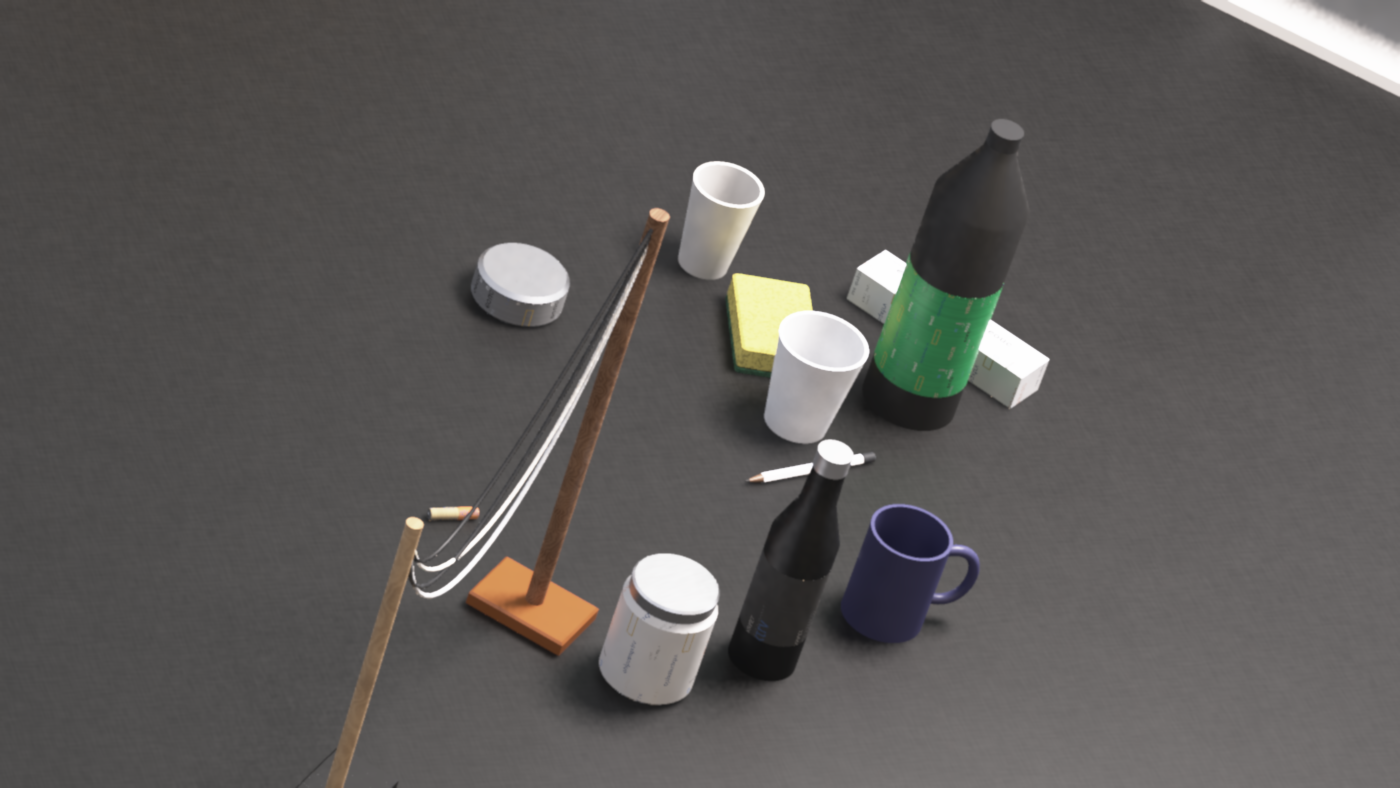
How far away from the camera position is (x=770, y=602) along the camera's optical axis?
4.875 meters

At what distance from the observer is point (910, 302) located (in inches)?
204.14

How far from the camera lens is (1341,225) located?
569.3cm

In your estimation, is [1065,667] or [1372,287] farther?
[1372,287]

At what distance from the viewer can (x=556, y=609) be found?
490.0 centimetres

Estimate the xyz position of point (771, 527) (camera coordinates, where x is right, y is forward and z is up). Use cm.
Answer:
(6.0, 486.0, -11.1)

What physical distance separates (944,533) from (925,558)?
0.039 meters

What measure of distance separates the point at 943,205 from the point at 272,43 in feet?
2.358

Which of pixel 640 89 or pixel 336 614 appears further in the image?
pixel 640 89

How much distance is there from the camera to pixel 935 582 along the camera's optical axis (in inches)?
196.19

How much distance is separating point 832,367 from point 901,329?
70mm

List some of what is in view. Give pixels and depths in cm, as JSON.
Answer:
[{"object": "jar", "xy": [660, 629], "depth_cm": 480.2}, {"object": "mug", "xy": [902, 573], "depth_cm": 495.8}]

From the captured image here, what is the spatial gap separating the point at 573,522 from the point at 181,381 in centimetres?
36.0

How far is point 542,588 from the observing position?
4.885 m

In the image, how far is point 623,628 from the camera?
4.826 metres

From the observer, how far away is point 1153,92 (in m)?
5.790

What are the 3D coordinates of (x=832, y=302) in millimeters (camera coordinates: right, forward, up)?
(122, 5371, 84)
